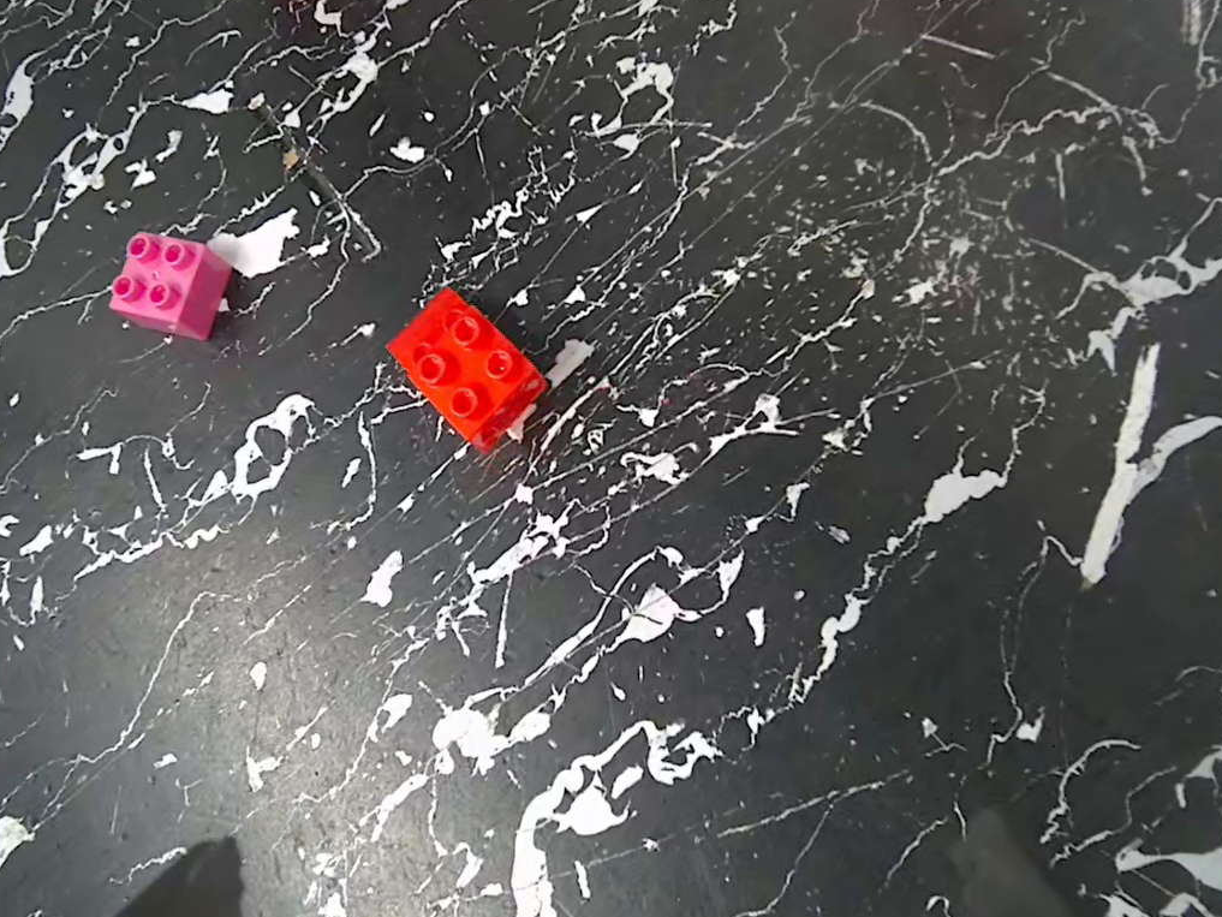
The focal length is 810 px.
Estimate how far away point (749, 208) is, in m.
0.312
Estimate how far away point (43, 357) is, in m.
0.337
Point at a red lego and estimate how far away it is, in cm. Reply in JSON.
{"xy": [477, 377], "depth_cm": 26.5}
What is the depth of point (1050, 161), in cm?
30.1
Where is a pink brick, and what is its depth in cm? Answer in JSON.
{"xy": [173, 278], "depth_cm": 31.6}
